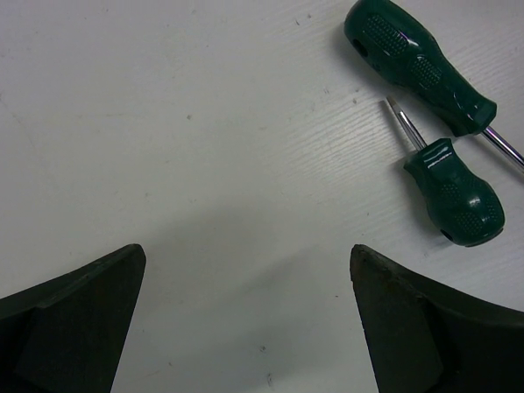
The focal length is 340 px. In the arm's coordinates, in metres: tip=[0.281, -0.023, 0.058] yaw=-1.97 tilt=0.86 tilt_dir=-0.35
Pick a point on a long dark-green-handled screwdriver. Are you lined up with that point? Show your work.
Long dark-green-handled screwdriver: at (389, 38)
Where the gripper would land, going straight down: (254, 238)
Error right in the picture ≈ 0.072 m
Error up in the picture ≈ 0.105 m
Picture right, in the arm's axes = (cos(yaw), sin(yaw)) = (cos(-1.97), sin(-1.97)) = (-0.389, -0.921)
Picture up, in the arm's axes = (-sin(yaw), cos(yaw)) = (0.921, -0.389)
Move = error right × picture right + error up × picture up = 0.072 × (-0.389, -0.921) + 0.105 × (0.921, -0.389) = (0.069, -0.107) m
Goal = tip + move = (0.281, -0.023) + (0.069, -0.107) = (0.350, -0.130) m
Length of the move = √(0.069² + (-0.107)²) = 0.127 m
Lined up (within 0.02 m)? 0.127 ≥ 0.02, so no
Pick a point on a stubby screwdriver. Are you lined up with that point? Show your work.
Stubby screwdriver: at (464, 209)
Where the gripper would land, going straight down: (254, 238)
Error right in the picture ≈ 0.111 m
Error up in the picture ≈ 0.017 m
Picture right, in the arm's axes = (cos(yaw), sin(yaw)) = (cos(-1.97), sin(-1.97)) = (-0.389, -0.921)
Picture up, in the arm's axes = (-sin(yaw), cos(yaw)) = (0.921, -0.389)
Move = error right × picture right + error up × picture up = 0.111 × (-0.389, -0.921) + 0.017 × (0.921, -0.389) = (-0.028, -0.109) m
Goal = tip + move = (0.281, -0.023) + (-0.028, -0.109) = (0.253, -0.132) m
Length of the move = √((-0.028)² + (-0.109)²) = 0.113 m
Lined up (within 0.02 m)? 0.113 ≥ 0.02, so no
